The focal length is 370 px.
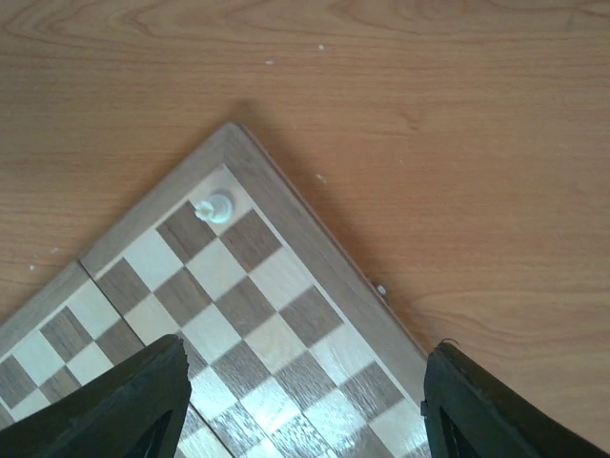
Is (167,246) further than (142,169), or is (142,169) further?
(142,169)

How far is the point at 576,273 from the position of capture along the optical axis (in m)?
0.24

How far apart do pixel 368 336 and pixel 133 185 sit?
19.4cm

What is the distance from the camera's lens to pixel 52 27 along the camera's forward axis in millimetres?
266

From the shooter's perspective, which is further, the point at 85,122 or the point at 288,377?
the point at 85,122

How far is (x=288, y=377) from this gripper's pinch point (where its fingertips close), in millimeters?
159

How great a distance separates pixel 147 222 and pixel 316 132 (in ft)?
0.42

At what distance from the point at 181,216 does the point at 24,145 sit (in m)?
0.15

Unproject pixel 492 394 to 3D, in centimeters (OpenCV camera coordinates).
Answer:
(3.3, 2.9, 6.5)

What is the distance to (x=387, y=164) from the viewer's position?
0.808 feet

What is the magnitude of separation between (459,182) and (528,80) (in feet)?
0.24

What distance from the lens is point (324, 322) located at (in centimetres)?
23.6

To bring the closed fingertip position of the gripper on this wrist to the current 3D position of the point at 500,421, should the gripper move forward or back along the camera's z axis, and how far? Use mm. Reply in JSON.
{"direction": "back", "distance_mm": 37}

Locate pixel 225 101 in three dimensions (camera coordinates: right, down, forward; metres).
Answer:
(-0.055, -0.087, 0.256)

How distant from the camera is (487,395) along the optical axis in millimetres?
65

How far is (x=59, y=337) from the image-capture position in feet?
0.85

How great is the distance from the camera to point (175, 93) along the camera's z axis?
0.851ft

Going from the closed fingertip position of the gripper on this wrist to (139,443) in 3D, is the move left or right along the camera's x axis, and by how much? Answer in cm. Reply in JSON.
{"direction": "left", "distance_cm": 3.5}

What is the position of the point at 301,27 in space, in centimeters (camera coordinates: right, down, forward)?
(-0.3, -13.3, 24.5)

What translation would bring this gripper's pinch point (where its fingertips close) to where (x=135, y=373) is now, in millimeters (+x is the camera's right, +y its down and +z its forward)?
(-32, -7, -27)

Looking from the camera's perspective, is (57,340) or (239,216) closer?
(239,216)

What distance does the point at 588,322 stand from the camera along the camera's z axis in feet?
0.79

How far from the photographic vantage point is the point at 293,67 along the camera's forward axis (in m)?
0.25

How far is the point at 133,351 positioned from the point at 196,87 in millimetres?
186

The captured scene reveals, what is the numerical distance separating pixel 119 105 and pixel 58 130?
0.05 metres
